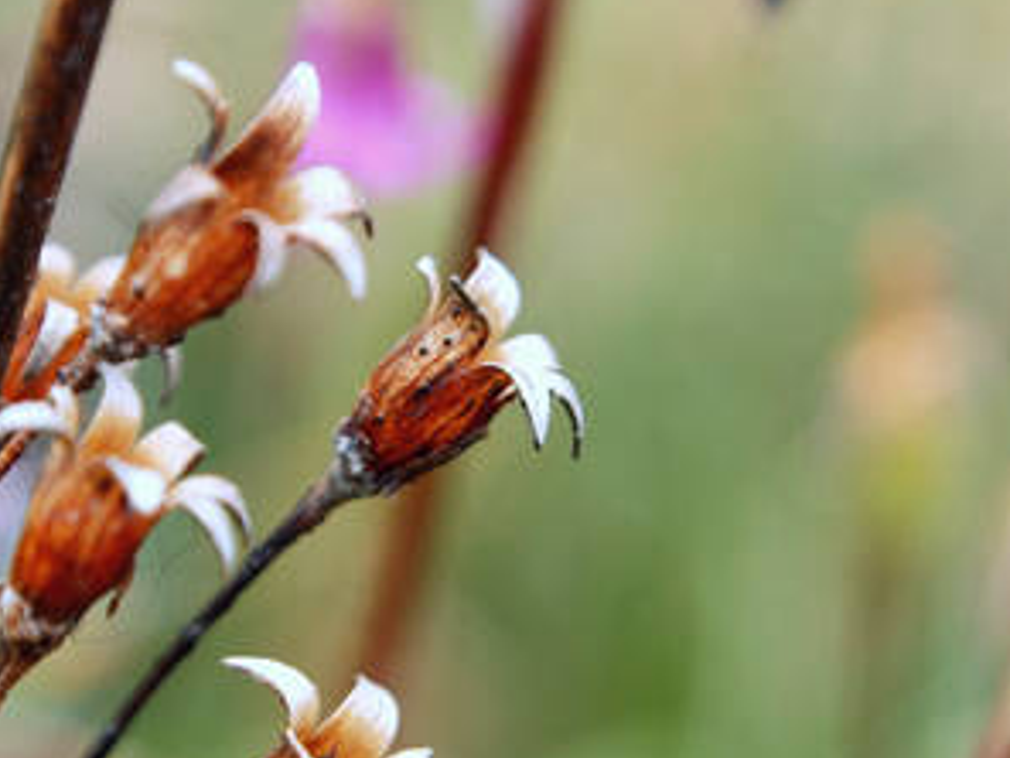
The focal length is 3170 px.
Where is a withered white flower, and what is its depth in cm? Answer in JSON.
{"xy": [230, 223], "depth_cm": 14.0}
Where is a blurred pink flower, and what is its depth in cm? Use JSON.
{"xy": [373, 73], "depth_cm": 23.8}
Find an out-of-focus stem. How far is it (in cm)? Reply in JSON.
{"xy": [431, 496], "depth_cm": 22.2}
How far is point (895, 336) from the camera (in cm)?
26.0
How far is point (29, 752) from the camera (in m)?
0.312
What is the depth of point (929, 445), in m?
0.258
